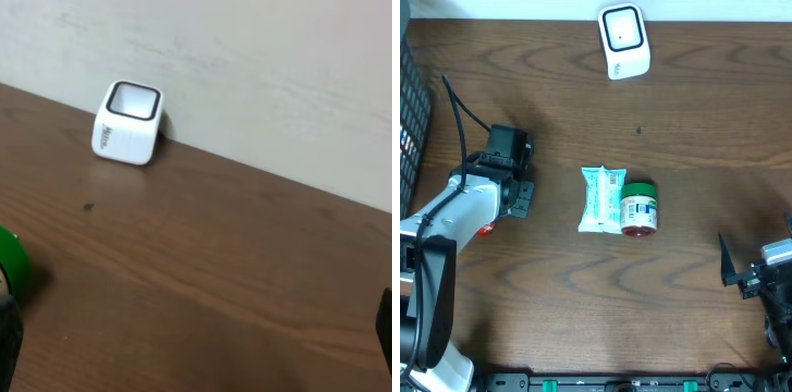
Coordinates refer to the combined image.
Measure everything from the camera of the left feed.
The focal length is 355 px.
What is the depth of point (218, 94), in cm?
56.3
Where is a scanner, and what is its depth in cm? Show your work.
Position in the image: (128, 122)
Opposite edges: (96, 114), (159, 129)
Size in the image = √((159 − 96)² + (129 − 114)²) = 65 px
True size ≈ 8.5 cm
Depth = focal length × true size / size in the image = 355 × 8.5 / 65 = 46.4 cm
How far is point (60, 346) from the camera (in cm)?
25.3
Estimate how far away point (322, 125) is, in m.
0.55
